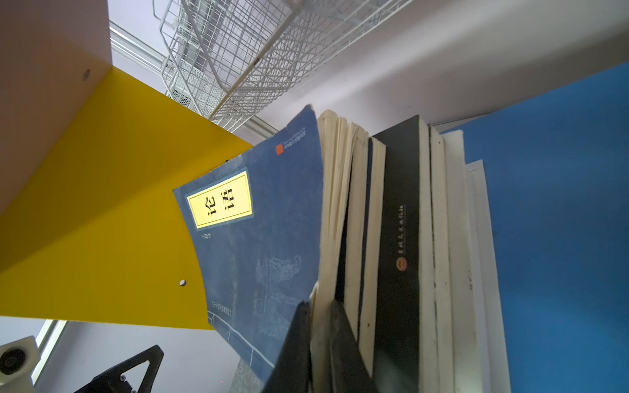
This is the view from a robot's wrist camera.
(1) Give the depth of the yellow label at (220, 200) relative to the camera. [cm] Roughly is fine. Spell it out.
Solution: seventeen centimetres
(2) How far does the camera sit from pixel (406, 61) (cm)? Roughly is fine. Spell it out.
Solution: thirty-one centimetres
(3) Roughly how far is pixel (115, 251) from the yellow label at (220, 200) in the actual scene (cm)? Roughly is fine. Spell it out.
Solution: eleven centimetres
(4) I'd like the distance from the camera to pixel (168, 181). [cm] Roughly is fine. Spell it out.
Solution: twenty-two centimetres
